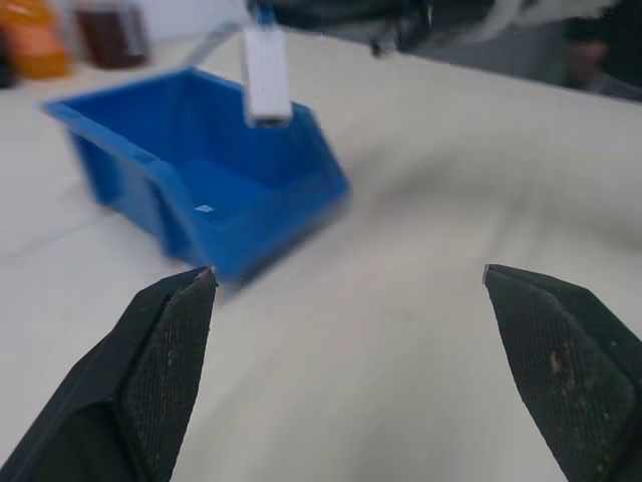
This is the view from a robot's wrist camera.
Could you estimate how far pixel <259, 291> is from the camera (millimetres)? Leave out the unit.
245
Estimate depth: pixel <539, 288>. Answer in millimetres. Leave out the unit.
80
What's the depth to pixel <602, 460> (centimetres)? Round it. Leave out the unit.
6
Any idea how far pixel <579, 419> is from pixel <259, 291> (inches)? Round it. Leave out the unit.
8
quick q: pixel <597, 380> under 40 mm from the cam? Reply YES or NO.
NO.
